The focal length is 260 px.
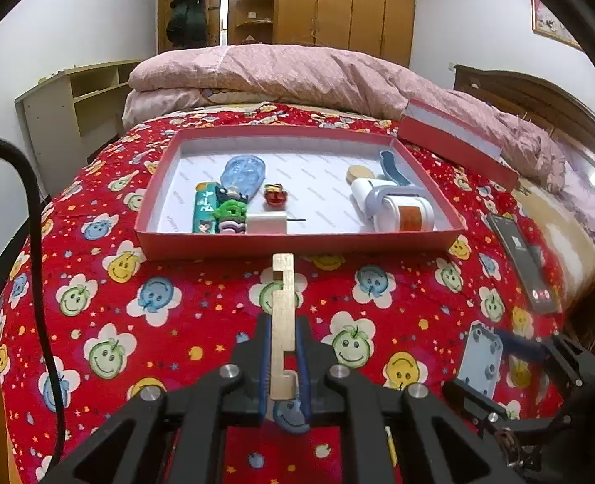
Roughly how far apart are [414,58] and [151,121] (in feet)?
10.416

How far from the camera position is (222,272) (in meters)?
0.177

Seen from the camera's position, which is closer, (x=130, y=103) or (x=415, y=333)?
(x=415, y=333)

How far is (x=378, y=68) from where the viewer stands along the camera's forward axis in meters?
0.719

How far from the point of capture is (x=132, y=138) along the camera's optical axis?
39.0 centimetres

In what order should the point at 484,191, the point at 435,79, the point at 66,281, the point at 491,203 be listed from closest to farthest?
the point at 66,281, the point at 491,203, the point at 484,191, the point at 435,79

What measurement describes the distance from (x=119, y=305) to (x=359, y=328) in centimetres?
16.9

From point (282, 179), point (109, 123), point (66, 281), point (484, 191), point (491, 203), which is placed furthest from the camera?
point (109, 123)

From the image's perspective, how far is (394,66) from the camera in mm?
720

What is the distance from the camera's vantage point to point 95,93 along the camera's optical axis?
2.850ft

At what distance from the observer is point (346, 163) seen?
30.5cm

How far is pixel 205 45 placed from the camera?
2.173m

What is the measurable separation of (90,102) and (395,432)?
1899 mm

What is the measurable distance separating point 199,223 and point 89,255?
0.106 m

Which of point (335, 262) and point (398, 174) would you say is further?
point (398, 174)

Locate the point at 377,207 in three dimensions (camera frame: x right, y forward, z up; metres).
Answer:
(0.067, 0.205, 0.029)

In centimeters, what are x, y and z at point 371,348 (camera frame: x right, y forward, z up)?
(4.9, 15.2, -6.9)

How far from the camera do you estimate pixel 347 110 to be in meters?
0.727

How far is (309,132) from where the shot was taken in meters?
0.297

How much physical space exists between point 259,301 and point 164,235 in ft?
0.258

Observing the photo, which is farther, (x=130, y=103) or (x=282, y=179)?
(x=130, y=103)

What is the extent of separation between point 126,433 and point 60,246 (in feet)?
0.710

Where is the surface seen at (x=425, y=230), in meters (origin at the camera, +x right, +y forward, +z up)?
(0.110, 0.198, 0.011)
